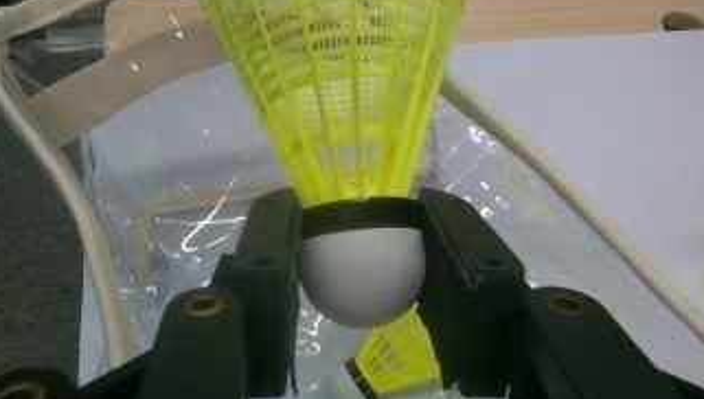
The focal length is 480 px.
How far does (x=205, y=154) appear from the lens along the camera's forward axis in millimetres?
322

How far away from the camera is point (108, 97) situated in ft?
0.71

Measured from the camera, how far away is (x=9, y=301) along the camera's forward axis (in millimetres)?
874

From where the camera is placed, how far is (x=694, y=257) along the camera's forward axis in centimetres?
35.5

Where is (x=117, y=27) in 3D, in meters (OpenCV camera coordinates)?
(-0.198, -0.145, 0.384)

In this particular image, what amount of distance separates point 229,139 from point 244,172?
0.03m

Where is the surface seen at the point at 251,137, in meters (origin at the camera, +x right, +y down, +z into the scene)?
(-0.072, -0.044, 0.334)

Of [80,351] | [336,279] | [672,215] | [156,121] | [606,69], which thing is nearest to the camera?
[336,279]

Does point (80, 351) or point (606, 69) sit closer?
point (80, 351)

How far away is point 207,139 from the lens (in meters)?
0.33

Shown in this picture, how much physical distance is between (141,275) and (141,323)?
0.03m

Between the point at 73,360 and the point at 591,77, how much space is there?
0.93 metres

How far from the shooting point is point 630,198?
14.47 inches

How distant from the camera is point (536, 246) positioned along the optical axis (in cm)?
33.7

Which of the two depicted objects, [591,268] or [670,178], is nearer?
[591,268]

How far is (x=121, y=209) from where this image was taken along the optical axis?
0.29 meters

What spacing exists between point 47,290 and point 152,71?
34.37 inches

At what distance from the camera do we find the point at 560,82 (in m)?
0.41

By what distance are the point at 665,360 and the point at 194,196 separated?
32.0cm

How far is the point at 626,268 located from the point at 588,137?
106mm

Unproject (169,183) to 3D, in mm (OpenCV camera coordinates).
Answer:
(-122, -11, 309)

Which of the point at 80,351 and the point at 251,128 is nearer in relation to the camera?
the point at 80,351

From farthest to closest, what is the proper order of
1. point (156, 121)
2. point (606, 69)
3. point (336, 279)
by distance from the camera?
point (606, 69)
point (156, 121)
point (336, 279)
